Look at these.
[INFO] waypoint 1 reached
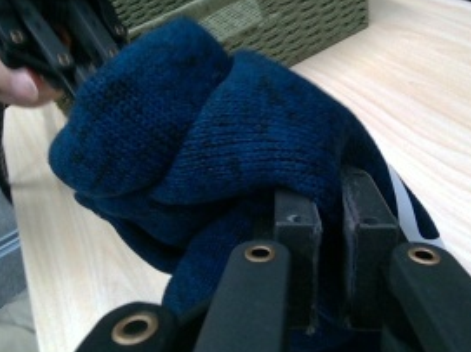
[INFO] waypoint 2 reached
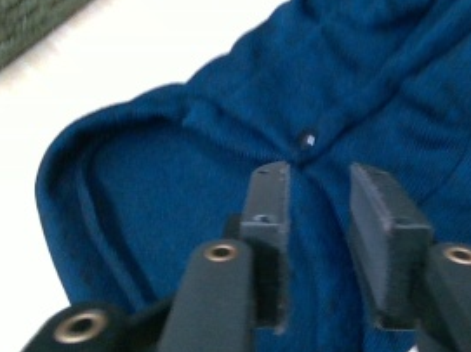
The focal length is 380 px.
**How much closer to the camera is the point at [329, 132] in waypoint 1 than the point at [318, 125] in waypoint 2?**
103 mm.

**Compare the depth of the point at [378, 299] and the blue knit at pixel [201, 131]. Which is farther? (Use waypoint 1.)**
The blue knit at pixel [201, 131].

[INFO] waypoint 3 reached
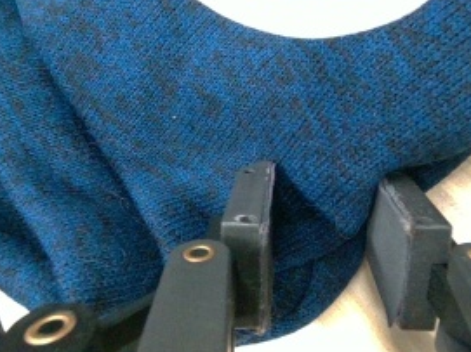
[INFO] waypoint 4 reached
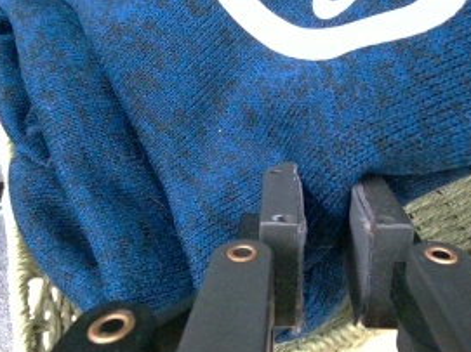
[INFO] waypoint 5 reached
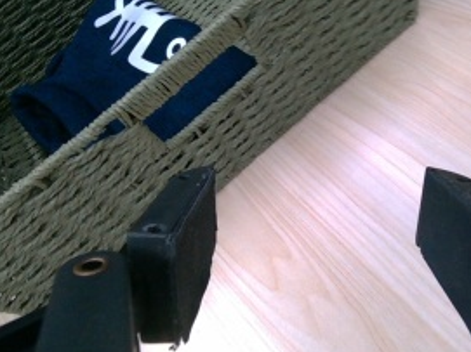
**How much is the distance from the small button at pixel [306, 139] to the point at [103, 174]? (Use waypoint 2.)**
133 mm.

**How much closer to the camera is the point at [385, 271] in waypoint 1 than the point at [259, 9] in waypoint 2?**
206 mm.

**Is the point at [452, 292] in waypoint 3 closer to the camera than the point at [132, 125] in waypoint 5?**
Yep.

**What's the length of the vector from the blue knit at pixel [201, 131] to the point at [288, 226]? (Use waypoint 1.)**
40 mm.

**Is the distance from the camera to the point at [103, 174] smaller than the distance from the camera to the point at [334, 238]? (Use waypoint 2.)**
Nope.

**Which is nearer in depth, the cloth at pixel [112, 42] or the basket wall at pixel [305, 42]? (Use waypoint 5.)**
The basket wall.

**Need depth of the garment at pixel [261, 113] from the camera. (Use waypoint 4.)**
122 mm.

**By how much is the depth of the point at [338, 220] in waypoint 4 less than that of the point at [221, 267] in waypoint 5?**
186 mm.

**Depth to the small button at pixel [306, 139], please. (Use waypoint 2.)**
205 mm.

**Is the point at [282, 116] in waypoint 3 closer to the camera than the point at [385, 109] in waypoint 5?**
Yep.

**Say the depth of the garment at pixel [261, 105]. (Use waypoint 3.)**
88 mm.

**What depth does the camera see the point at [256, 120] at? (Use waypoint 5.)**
278 mm.

